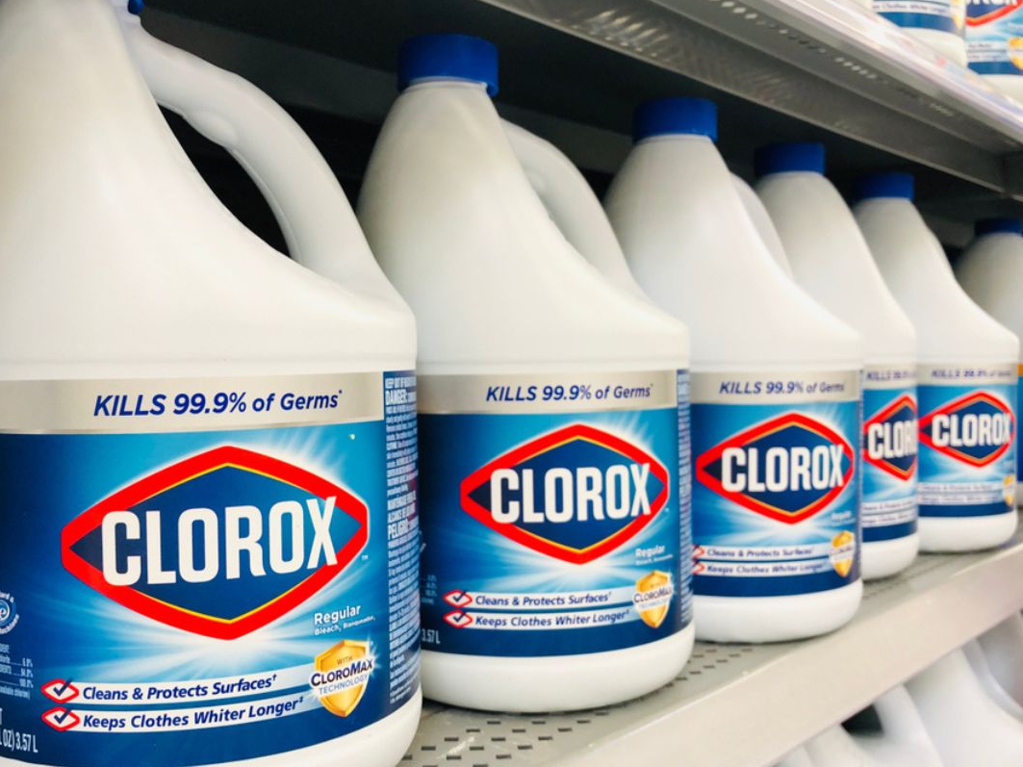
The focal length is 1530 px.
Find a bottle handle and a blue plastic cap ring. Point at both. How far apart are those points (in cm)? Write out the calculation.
Bottle handle: pixel (264, 157), depth ≈ 60.5 cm
Blue plastic cap ring: pixel (448, 60), depth ≈ 66.3 cm
Difference in the image plane ≈ 8.8 cm
Depth difference = 66.3 - 60.5 = 5.8 cm
Distance = √(difference in the image plane² + depth difference²) = √(8.8² + 5.8²) = 10.5 cm
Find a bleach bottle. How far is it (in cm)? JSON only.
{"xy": [524, 414], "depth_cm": 63.2}
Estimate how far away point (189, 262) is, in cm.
53.0
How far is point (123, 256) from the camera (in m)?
0.525
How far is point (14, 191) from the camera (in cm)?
53.5
